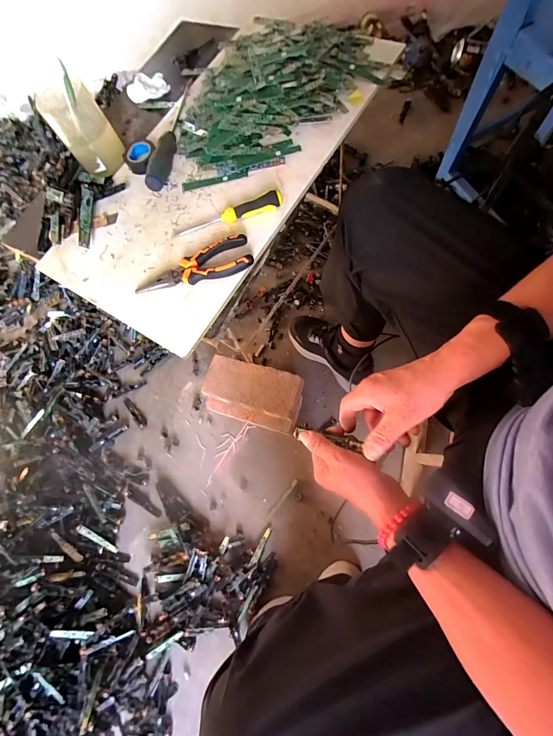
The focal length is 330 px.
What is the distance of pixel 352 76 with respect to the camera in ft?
1.570

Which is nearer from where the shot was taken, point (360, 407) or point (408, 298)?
point (360, 407)

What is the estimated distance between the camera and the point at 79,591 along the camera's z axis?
68.7 cm

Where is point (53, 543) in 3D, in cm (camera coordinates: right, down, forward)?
(-49.3, 38.9, 72.9)

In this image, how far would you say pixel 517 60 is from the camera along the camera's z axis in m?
0.520

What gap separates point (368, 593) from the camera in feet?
1.084

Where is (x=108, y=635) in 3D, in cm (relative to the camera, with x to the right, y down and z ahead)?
(-33.9, 54.0, 66.6)

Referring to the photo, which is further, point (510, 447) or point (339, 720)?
point (510, 447)

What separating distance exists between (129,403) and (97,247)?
0.488 m

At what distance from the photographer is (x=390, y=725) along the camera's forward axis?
0.244m

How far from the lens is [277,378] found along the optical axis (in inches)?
29.47

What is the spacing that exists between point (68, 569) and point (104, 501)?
145 millimetres

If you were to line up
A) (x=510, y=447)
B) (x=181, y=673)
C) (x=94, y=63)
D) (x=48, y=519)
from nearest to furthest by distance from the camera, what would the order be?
(x=510, y=447) < (x=181, y=673) < (x=48, y=519) < (x=94, y=63)

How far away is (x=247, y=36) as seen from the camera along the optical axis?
21.49 inches

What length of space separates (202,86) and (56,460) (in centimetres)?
81.6

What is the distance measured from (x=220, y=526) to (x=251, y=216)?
0.645m

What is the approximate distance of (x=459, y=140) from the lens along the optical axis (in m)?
0.673

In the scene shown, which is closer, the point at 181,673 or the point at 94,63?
the point at 181,673

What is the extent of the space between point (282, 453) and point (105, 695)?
1.864 feet

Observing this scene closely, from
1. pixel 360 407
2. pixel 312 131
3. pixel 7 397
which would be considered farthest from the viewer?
pixel 7 397

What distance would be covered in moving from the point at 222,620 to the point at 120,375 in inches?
24.43

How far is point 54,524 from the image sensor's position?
742 mm

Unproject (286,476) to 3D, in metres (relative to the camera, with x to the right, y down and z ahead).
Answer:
(0.023, 0.249, 0.759)
